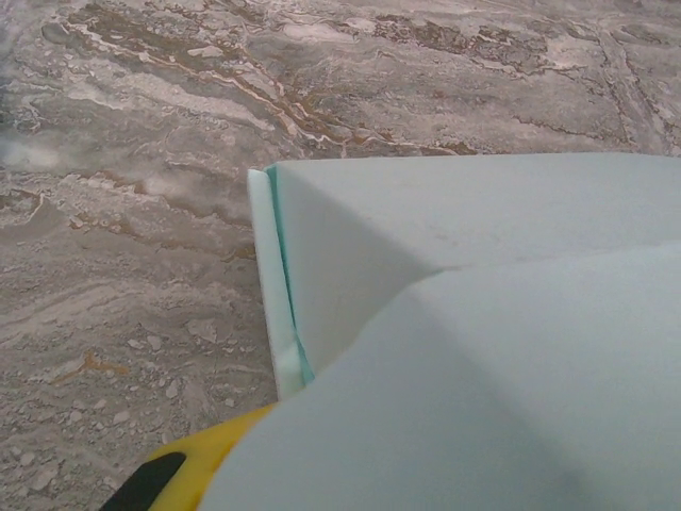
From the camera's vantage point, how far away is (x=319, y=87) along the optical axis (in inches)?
8.32

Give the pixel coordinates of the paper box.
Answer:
(479, 320)

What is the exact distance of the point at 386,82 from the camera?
0.224 meters

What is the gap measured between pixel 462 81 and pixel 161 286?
0.640 ft

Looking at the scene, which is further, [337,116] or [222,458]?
[337,116]

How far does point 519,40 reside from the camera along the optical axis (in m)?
0.272

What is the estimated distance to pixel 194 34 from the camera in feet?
0.691

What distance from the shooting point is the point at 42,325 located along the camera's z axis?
0.133 metres

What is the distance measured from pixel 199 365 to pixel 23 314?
5.8 centimetres

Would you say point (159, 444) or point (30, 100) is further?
point (30, 100)

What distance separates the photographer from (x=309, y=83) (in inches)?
8.30

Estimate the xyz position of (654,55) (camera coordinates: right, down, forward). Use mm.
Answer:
(225, -146, 301)

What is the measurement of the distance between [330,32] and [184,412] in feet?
0.683

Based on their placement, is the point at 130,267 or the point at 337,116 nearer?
the point at 130,267

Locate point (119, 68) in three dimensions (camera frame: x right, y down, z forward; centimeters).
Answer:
(-10.4, -8.6, 19.0)

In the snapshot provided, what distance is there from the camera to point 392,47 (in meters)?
0.240

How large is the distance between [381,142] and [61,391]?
0.161 m

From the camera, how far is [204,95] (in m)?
0.193
